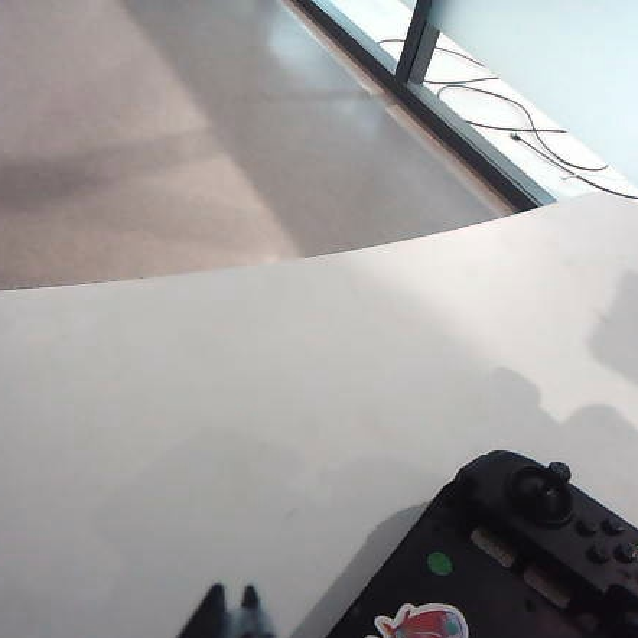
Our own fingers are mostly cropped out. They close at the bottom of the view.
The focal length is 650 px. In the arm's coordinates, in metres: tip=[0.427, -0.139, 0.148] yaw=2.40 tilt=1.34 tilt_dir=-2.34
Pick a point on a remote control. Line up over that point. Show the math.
Remote control: pixel (500, 608)
Going straight down, the gripper lands: below the image
Gap right in the image ≈ 0.111 m
Gap up in the image ≈ 0.081 m
Image right, in the arm's axes = (cos(yaw), sin(yaw)) = (cos(2.40), sin(2.40)) = (-0.737, 0.675)
Image up, in the arm's axes = (-sin(yaw), cos(yaw)) = (-0.675, -0.737)
Move = gap right × image right + gap up × image up = 0.111 × (-0.737, 0.675) + 0.081 × (-0.675, -0.737) = (-0.136, 0.015) m
Target = tip + move = (0.427, -0.139) + (-0.136, 0.015) = (0.291, -0.124) m
Distance to move = √((-0.136)² + 0.015²) = 0.137 m
Lined up to begin with (within 0.02 m)? 0.137 ≥ 0.02, so no
